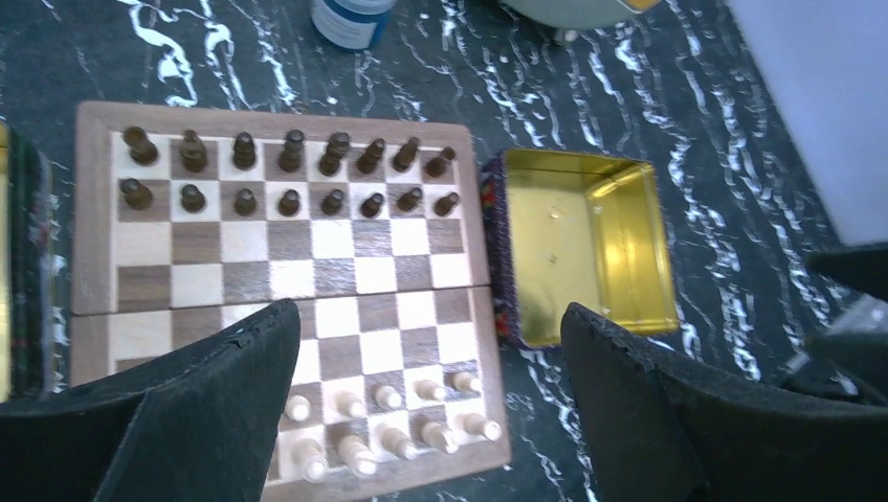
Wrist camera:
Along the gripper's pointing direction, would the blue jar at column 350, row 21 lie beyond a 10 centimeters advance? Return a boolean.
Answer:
True
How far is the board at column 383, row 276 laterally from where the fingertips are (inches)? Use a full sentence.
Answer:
The side offset from the fingertips to the board at column 383, row 276 works out to 1.5 inches to the left.
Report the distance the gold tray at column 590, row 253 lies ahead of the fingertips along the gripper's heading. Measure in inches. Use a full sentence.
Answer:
The remaining forward travel before the fingers are even with the gold tray at column 590, row 253 is 8.2 inches.
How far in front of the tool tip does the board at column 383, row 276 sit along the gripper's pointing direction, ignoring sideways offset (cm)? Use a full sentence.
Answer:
Only counting the approach direction, the board at column 383, row 276 is forward of the fingertip plane by 12.8 centimeters.
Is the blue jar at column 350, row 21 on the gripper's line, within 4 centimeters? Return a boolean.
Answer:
False
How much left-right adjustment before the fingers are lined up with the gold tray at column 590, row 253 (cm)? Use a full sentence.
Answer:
Compared with the fingertips, the gold tray at column 590, row 253 sits off to the side by 15.6 centimeters to the right.
